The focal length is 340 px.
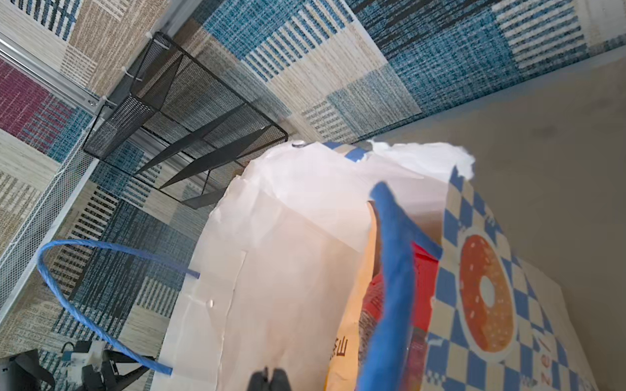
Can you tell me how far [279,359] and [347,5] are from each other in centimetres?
44.3

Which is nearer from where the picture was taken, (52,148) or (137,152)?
(52,148)

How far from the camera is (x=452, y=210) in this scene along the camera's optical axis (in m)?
0.15

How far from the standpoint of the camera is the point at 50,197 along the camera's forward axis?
0.68 meters

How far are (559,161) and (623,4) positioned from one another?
17.9 centimetres

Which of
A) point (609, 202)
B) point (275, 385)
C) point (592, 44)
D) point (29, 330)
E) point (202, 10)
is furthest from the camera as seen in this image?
point (29, 330)

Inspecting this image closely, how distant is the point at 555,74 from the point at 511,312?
43.0 centimetres

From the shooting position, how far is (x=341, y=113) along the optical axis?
0.66m

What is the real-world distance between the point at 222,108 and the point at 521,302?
66.6 centimetres

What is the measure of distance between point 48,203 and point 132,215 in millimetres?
197

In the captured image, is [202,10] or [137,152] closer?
[202,10]

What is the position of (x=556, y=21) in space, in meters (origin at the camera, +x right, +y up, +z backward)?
(0.292, 0.199, -0.459)

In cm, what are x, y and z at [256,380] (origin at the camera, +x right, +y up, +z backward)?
(-1.6, -4.7, -8.8)

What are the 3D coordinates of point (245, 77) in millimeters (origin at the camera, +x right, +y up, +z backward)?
(-134, 213, -641)

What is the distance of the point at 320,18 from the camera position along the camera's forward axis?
51.4cm

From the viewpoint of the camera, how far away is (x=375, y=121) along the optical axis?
65.8cm

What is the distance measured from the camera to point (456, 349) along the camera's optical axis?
13.4 centimetres

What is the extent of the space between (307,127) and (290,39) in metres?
0.20

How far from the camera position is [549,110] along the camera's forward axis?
1.509ft

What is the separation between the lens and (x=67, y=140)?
0.75 metres

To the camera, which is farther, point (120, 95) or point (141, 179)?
point (141, 179)

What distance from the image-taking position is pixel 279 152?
265 mm

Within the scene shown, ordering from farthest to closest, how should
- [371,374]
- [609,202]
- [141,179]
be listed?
[141,179] → [609,202] → [371,374]
